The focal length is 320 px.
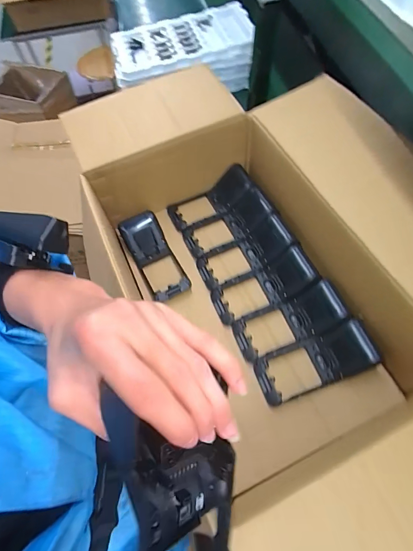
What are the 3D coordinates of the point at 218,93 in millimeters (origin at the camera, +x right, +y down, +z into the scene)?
(20, -310, 553)

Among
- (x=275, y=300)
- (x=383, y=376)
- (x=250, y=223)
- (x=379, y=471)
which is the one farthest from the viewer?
(x=250, y=223)

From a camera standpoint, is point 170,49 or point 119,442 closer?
point 119,442

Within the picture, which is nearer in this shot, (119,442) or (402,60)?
(119,442)

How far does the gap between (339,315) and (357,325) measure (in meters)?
0.031

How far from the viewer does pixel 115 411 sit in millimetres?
193

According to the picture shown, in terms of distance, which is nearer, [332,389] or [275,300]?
[332,389]

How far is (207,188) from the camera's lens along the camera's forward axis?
666 mm

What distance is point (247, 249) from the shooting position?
0.608 metres

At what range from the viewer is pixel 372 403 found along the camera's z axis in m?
0.456

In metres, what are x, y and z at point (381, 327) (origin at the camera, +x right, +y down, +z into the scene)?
(0.258, 0.077, 0.468)

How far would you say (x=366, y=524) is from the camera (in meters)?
0.317

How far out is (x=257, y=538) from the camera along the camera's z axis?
1.116 ft

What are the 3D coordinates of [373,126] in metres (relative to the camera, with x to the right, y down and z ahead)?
(0.252, -0.223, 0.484)

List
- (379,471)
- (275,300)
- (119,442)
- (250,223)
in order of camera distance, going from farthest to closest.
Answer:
1. (250,223)
2. (275,300)
3. (379,471)
4. (119,442)

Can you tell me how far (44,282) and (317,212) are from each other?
0.407 metres

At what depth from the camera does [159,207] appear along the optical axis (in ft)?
2.170

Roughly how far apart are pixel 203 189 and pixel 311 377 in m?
0.412

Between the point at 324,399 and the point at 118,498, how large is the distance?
1.014ft

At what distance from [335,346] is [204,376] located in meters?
0.362

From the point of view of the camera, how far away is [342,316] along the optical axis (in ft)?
1.612

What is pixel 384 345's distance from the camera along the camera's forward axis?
19.01 inches

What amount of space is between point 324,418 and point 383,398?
8.8 cm
